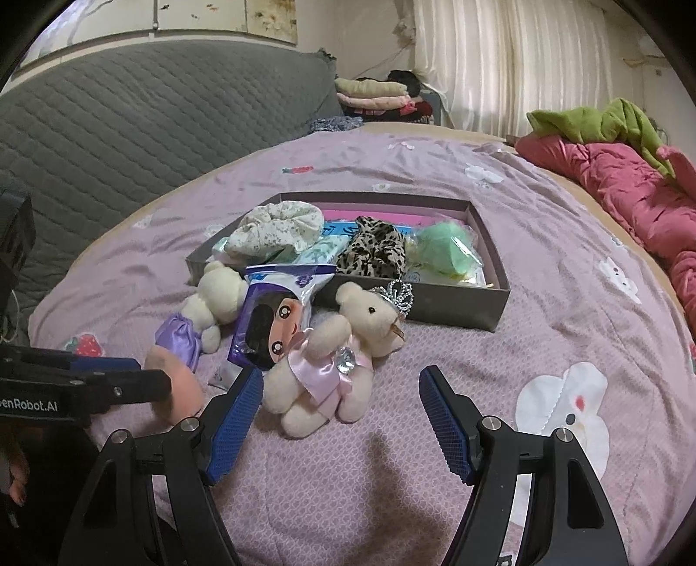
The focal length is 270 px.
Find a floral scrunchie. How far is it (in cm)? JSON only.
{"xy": [279, 229], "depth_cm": 21.7}
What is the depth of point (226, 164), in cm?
79.4
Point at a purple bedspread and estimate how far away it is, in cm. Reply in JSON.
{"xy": [544, 305], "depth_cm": 21.0}
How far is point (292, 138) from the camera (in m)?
1.12
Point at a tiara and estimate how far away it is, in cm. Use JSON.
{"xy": [396, 297], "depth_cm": 18.0}
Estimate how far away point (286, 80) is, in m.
0.99
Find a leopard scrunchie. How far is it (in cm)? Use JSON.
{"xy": [374, 253], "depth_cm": 22.7}
